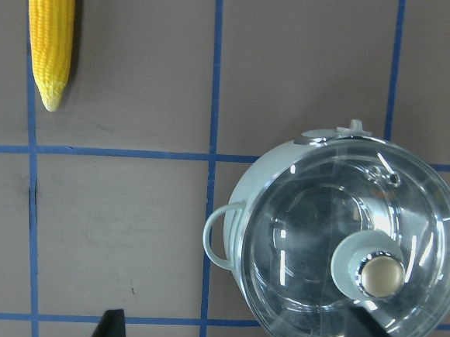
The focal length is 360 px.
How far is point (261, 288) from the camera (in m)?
0.395
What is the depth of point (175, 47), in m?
0.469
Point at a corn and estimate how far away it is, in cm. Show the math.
Position in the image: (50, 15)
Edges: (32, 55), (70, 55)
Size in pixels = 70 − 32 = 38 px
Actual size ≈ 4.4 cm
Distance from the camera = focal length × actual size / size in pixels = 360 × 4.4 / 38 = 41.7 cm
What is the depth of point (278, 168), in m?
0.371
